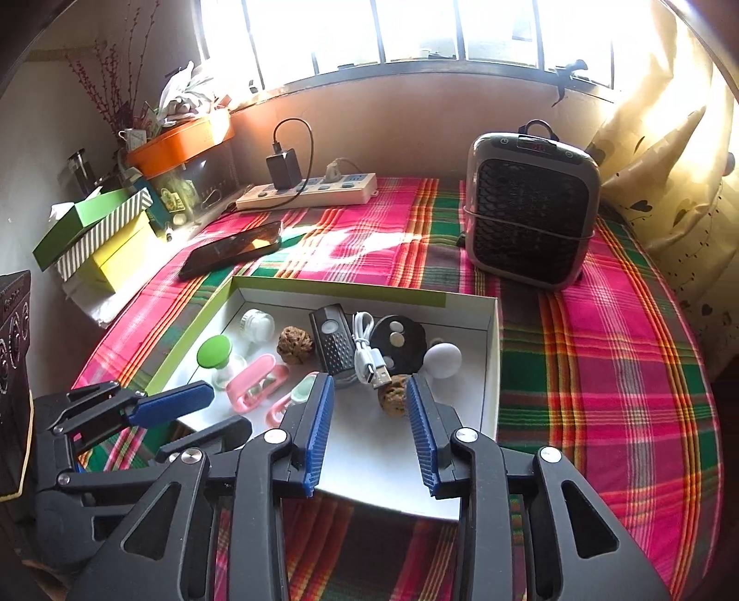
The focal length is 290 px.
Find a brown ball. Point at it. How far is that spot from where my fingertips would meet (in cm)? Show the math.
Where the fingertips would meet: at (369, 388), depth ≈ 12.9 cm
Brown ball: at (391, 395), depth ≈ 16.4 cm
Forward = object depth − fingertip depth = 16.4 − 12.9 = 3.5 cm
Right of the fingertips ≈ 1.3 cm
Down from the fingertips ≈ 1.4 cm
Distance = √(forward² + right² + down²) = √(3.5² + 1.3² + 1.4²) = 4.0 cm
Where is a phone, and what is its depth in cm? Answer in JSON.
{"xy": [255, 242], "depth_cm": 35.4}
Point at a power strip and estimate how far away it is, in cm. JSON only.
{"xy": [358, 188], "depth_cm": 39.5}
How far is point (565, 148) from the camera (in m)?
0.152
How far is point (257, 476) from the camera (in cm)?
6.0
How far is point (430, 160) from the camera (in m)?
0.461
